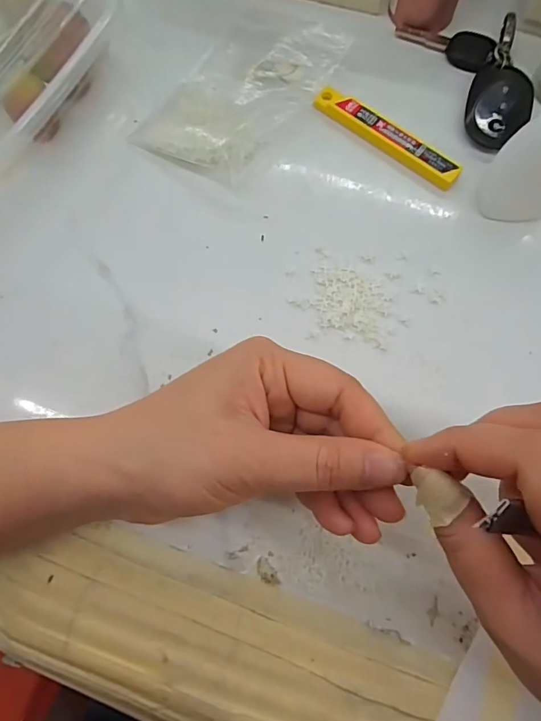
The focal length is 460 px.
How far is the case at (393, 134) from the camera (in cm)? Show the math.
Opposite edges: (319, 93), (455, 181)
Real size ≈ 10.1 cm
Size in pixels = √((455 - 319)² + (181 - 93)²) = 162 px
Distance from the camera = focal length × real size / size in pixels = 460 × 10.1 / 162 = 28.7 cm
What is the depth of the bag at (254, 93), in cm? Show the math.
Opposite edges: (320, 24), (185, 166)
Real size ≈ 12.3 cm
Size in pixels = √((320 - 185)² + (166 - 24)²) = 196 px
Distance from the camera = focal length × real size / size in pixels = 460 × 12.3 / 196 = 28.9 cm
